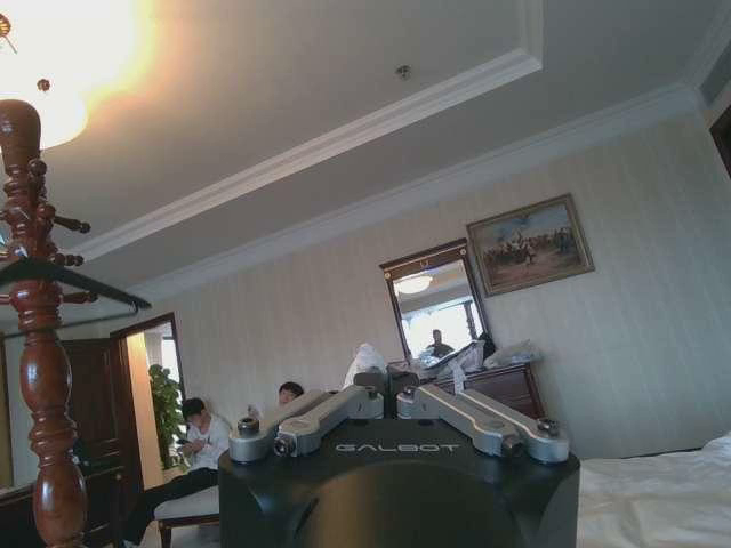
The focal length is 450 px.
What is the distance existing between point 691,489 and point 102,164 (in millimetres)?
3195

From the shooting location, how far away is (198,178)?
3.18 metres

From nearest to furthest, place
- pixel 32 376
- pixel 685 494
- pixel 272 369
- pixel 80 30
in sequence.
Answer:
pixel 32 376
pixel 685 494
pixel 80 30
pixel 272 369

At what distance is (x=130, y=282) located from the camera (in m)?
4.68

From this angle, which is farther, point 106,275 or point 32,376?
point 106,275

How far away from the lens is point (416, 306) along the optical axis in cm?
370.1

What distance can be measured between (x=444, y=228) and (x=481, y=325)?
853 millimetres

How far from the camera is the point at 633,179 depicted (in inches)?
127.34

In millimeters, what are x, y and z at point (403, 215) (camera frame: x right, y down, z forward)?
(382, -537, 3876)

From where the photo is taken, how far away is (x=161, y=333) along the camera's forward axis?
4.82 m

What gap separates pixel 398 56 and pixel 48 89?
64.63 inches

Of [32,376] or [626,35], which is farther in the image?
[626,35]

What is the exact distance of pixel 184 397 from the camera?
4528 mm

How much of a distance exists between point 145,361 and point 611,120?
521.3 cm

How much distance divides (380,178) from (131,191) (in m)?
1.85

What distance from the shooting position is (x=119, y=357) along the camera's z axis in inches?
194.95

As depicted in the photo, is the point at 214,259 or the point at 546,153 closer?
the point at 546,153

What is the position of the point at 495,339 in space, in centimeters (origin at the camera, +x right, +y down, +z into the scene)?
(105.4, 48.7, 347.6)

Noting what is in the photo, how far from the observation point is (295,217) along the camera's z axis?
3983 mm

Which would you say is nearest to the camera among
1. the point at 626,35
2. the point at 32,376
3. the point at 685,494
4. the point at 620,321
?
the point at 32,376

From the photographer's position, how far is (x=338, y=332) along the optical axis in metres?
3.98

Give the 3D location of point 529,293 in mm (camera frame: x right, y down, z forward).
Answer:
(1301, 129, 3418)

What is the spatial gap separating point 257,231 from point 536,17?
9.035ft
